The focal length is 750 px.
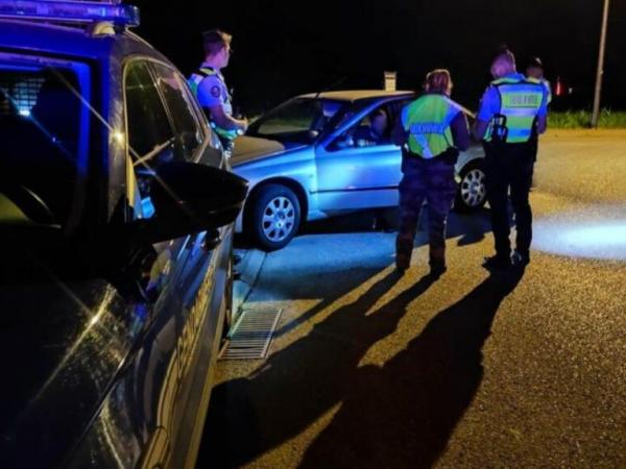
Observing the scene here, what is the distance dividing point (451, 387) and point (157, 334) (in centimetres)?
255

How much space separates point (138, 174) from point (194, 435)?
928 mm

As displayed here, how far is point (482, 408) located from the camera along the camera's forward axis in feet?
13.2

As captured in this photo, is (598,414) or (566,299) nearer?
(598,414)

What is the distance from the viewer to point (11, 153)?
2.70 metres

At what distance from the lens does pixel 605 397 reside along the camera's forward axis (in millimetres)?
4167

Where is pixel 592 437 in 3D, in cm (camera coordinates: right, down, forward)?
(138, 101, 375)

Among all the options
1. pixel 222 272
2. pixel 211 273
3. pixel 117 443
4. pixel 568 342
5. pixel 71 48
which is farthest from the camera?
pixel 568 342

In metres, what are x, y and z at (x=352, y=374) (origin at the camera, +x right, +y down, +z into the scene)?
(0.23, 0.83, 4.42)

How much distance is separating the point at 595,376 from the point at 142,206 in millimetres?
3066

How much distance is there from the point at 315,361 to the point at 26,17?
2664 millimetres

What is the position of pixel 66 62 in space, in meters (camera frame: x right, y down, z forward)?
(-0.83, -0.58, 2.52)

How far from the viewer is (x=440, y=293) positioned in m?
5.97

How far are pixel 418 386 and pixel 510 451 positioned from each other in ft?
2.54

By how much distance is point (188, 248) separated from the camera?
2.79 m

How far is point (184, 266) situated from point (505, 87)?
14.6 ft

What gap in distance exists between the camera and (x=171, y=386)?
83.7 inches

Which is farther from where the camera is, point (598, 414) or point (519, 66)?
point (519, 66)

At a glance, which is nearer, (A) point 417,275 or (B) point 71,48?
(B) point 71,48

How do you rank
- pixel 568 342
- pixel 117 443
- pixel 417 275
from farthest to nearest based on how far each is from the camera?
pixel 417 275
pixel 568 342
pixel 117 443

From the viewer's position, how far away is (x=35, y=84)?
2710 millimetres

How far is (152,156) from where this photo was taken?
3003 millimetres

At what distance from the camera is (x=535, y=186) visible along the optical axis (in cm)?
1109
